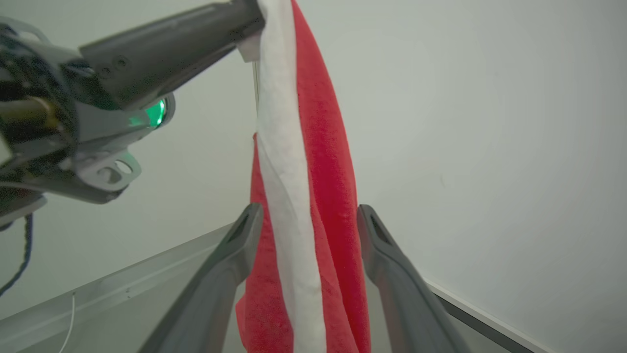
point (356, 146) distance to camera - 737 millimetres
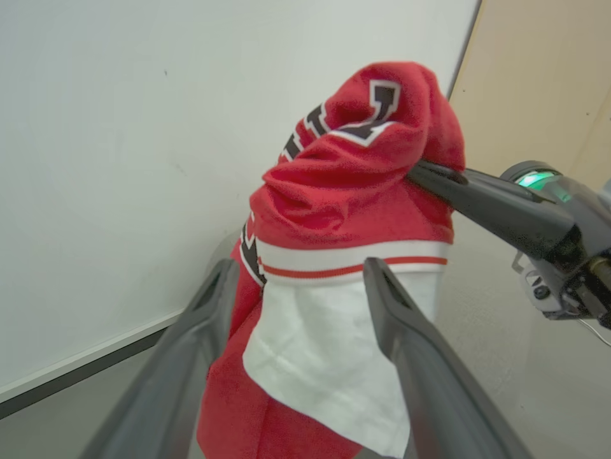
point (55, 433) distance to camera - 514 millimetres
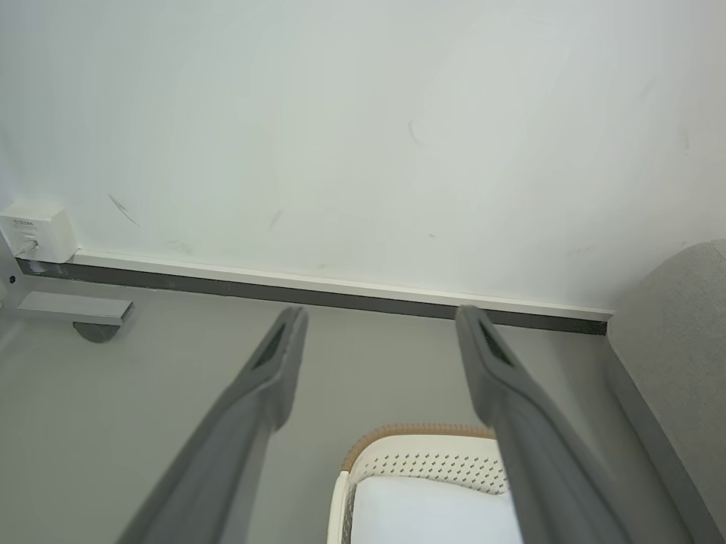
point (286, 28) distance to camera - 487 millimetres
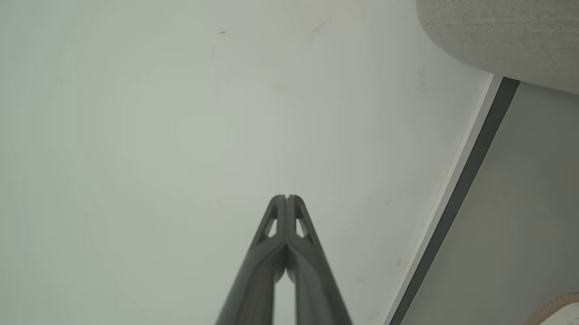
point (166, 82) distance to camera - 504 millimetres
